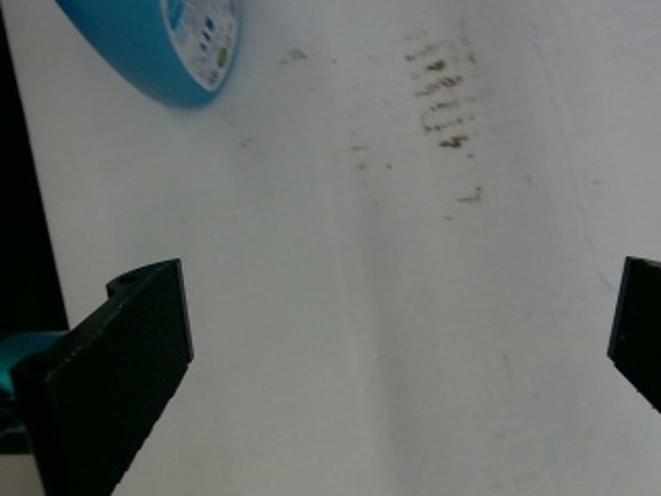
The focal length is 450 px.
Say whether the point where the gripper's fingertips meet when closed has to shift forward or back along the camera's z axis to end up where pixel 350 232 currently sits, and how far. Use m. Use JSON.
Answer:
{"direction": "forward", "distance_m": 0.142}

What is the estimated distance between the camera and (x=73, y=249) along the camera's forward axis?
0.262 meters

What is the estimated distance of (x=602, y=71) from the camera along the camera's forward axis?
0.251 m

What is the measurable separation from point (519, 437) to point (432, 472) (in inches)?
2.07

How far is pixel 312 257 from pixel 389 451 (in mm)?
117

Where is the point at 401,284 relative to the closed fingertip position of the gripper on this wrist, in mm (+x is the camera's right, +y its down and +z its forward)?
(27, 12, 140)

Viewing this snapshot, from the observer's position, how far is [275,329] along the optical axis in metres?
0.254

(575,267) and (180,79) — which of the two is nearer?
(180,79)

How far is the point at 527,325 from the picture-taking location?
24.8 cm

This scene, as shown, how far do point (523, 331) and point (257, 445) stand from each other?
0.163 m

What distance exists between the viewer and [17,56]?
0.268 meters

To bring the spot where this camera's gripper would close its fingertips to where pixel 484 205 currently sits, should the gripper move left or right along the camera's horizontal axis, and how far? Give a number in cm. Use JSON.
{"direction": "right", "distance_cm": 7.4}

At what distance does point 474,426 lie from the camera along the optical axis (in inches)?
9.73

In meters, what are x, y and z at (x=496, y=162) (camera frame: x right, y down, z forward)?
(0.095, -0.049, 0.252)

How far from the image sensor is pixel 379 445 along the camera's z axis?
249 mm

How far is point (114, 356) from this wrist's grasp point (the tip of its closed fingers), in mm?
62

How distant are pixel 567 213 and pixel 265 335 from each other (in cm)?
18.5

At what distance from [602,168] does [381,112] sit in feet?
0.429

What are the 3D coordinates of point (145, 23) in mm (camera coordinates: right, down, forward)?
(-75, -92, 186)

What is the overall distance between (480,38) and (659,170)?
12.8 centimetres

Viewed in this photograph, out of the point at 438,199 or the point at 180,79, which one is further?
the point at 438,199

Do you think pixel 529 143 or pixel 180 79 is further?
pixel 529 143

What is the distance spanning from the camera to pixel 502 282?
9.82 inches

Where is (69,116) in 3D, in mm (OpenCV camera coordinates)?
(-152, -76, 265)

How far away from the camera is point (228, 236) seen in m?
0.258
